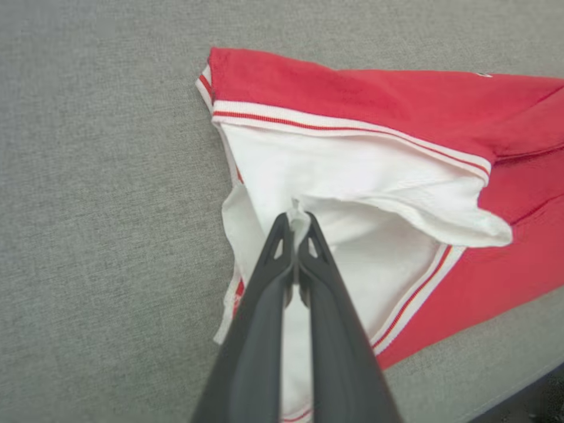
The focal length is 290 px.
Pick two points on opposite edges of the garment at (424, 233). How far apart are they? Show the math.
Actual span: about 19.3 cm
Opposite edges: (419, 348), (432, 71)
Apparent span = sqrt((432 - 419)^2 + (348 - 71)^2) = 277 px
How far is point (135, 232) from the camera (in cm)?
15.7
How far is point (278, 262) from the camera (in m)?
0.081
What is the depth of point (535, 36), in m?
0.263
